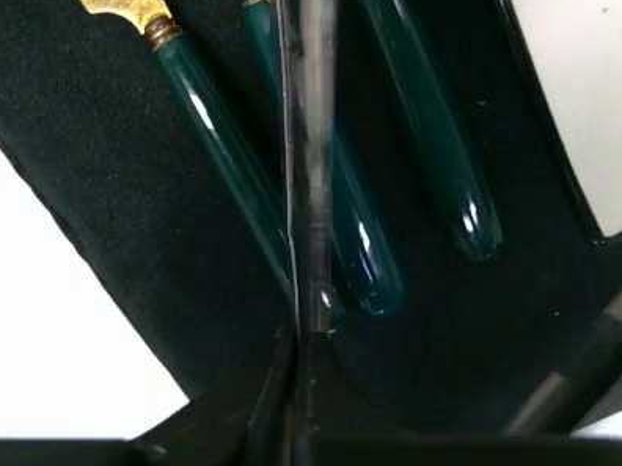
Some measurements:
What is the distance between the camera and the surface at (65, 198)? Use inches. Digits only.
5.8
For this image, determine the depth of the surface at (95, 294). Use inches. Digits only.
6.5
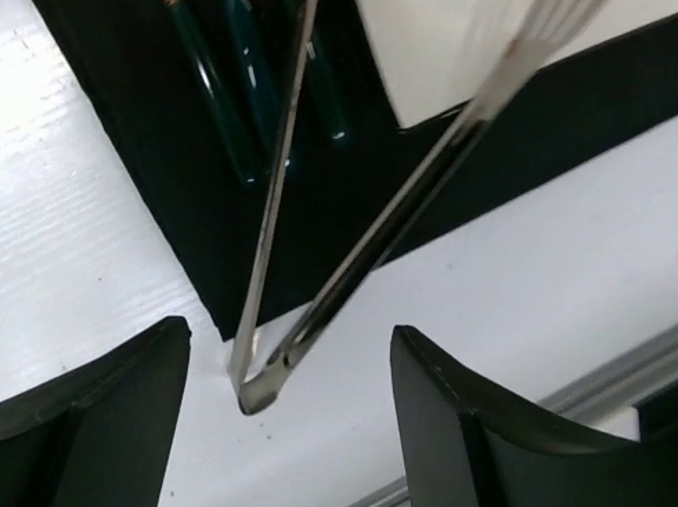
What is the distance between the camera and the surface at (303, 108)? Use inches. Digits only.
9.6
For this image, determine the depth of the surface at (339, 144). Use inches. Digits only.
10.0
